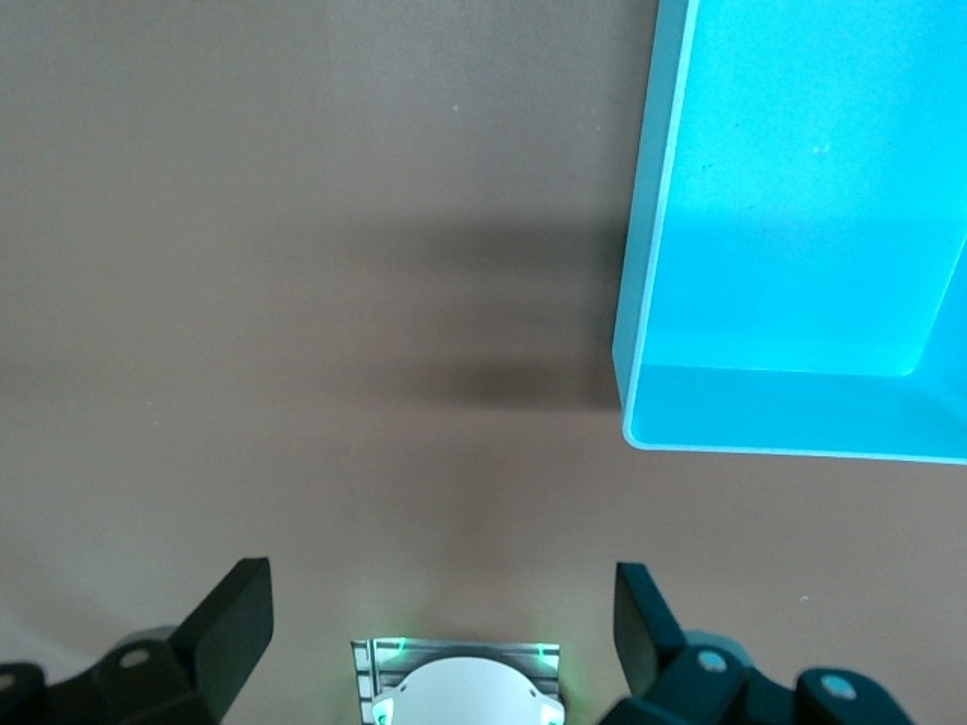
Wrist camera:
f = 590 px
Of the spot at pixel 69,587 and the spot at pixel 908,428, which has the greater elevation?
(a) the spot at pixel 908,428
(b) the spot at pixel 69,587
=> (a) the spot at pixel 908,428
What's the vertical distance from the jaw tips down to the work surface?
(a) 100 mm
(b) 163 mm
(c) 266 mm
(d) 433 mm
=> (c) 266 mm
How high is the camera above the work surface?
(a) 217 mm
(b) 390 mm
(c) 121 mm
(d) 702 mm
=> (b) 390 mm
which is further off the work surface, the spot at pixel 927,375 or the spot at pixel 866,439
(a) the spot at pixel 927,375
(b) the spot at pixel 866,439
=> (b) the spot at pixel 866,439
